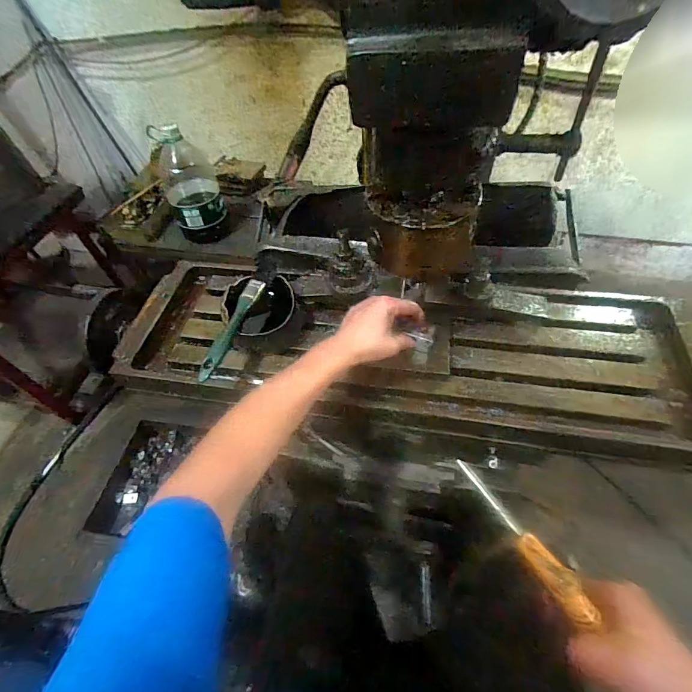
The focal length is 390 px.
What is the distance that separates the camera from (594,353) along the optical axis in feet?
1.73

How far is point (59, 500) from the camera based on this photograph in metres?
1.44

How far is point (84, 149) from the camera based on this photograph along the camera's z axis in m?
1.80

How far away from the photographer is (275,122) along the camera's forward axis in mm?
1576

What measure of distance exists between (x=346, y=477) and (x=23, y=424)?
1.60 meters

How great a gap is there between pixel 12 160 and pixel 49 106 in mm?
603

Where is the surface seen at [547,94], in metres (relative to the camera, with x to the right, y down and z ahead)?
(0.680, -0.851, 1.315)

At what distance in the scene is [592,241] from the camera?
1729 millimetres

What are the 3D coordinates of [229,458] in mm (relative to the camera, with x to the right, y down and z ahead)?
(-99, 95, 331)

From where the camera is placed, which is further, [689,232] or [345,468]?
[689,232]

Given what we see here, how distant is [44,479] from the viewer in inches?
56.81

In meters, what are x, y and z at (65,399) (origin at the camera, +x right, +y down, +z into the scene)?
(-1.072, 0.203, 1.487)

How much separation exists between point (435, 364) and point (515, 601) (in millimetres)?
341

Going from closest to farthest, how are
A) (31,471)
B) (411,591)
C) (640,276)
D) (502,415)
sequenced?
1. (502,415)
2. (411,591)
3. (31,471)
4. (640,276)

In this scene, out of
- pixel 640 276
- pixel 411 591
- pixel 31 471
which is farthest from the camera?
pixel 640 276

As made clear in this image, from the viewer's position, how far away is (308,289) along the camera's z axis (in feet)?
1.91

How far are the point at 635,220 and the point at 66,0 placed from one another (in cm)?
235.9

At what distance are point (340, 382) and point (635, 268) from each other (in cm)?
182.7

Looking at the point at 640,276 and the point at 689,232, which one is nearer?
the point at 689,232

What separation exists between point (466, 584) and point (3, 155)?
67.39 inches

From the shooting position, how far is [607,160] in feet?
4.68

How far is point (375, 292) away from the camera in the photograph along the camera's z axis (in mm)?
567

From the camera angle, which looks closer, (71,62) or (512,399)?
(512,399)
